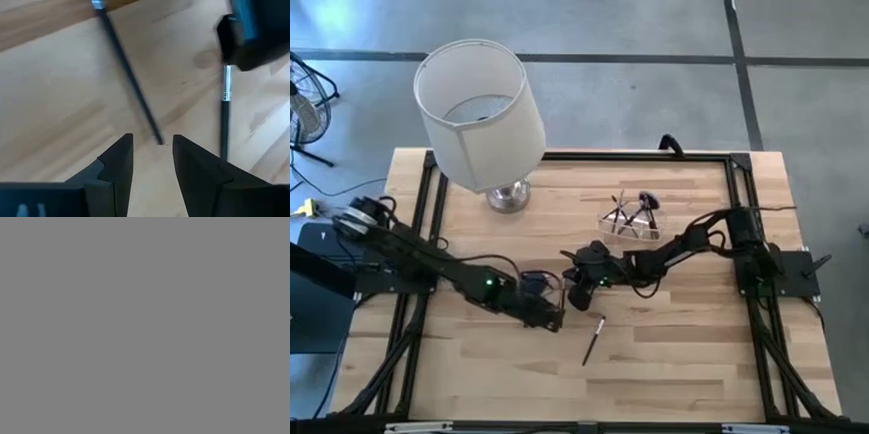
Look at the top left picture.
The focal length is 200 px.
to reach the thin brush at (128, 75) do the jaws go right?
No.
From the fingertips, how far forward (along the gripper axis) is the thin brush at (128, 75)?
46 mm.
